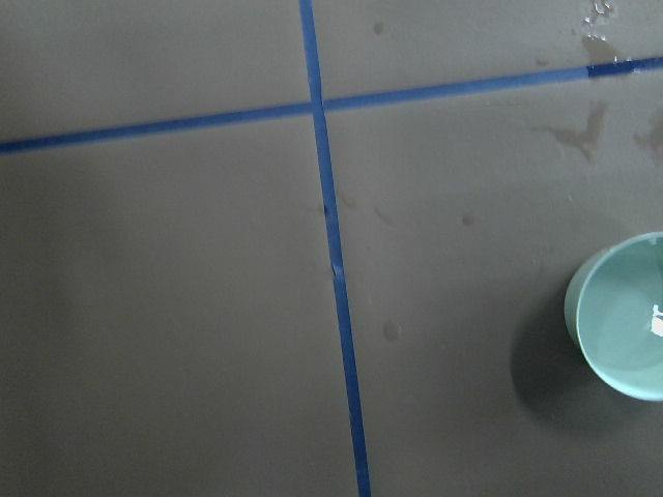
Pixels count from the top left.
measured depth of point 633,408: 0.380m.
range point 560,255 to point 134,48: 0.372m.
point 134,48 depth (from camera): 0.377m.
